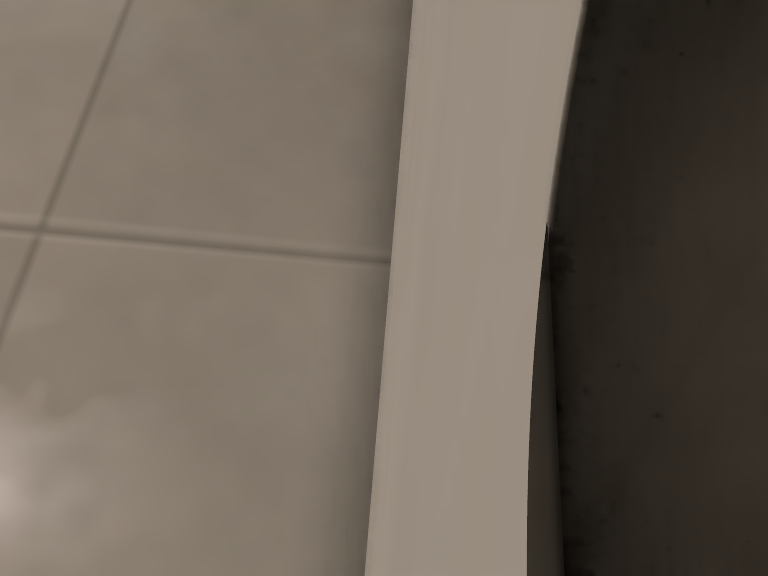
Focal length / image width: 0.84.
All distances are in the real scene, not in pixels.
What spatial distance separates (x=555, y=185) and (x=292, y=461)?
0.233 m

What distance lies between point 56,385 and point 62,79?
233mm

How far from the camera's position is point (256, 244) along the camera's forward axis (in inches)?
16.01

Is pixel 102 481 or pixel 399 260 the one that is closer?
pixel 399 260

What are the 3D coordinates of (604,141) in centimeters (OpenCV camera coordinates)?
(11.0, -7.3, 32.4)

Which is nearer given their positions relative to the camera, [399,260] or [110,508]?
[399,260]

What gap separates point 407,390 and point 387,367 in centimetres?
13.9

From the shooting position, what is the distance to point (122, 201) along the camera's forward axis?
0.417m

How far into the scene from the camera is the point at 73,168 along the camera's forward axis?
0.427 metres

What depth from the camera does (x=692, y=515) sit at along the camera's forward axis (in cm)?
20.5

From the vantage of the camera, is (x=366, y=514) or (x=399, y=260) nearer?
(x=399, y=260)

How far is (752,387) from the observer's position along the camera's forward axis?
7.05 inches

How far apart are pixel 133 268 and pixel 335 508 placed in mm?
189

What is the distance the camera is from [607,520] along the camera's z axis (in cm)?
27.5

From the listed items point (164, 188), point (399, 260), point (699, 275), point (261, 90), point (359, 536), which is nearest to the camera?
point (399, 260)

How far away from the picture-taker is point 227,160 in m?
0.436

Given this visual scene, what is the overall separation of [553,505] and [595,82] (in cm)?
22.6

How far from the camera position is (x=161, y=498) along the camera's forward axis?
1.094ft

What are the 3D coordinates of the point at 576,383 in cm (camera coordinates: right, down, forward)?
(9.9, 4.9, 33.4)

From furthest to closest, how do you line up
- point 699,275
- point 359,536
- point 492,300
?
point 359,536 → point 699,275 → point 492,300

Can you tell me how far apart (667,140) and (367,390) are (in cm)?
20.2

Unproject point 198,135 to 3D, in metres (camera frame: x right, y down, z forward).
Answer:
(-0.127, -0.105, 0.445)

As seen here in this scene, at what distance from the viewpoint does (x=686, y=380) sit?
8.55 inches
